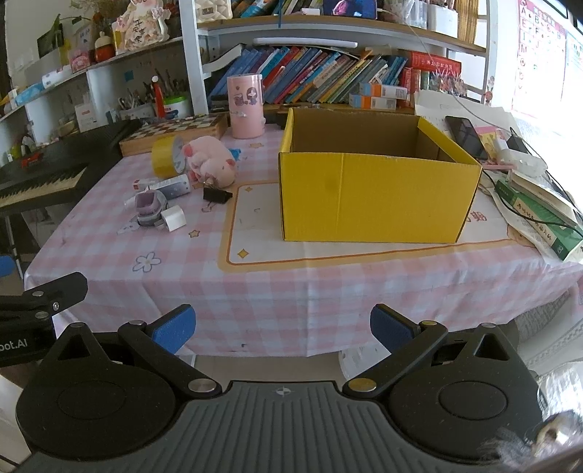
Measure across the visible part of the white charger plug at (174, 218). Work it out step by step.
True size ≈ 3.3 cm
Edges: (169, 207), (179, 228)
Size in pixels = √((179 − 169)² + (228 − 207)²) = 23 px
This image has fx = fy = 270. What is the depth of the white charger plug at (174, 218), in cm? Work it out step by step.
Distance = focal length × true size / size in pixels = 270 × 3.3 / 23 = 38.7 cm
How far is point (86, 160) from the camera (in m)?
0.61
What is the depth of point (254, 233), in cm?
35.9
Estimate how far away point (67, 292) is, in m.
0.12
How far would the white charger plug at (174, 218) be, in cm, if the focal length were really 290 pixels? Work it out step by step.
Distance = focal length × true size / size in pixels = 290 × 3.3 / 23 = 41.6 cm
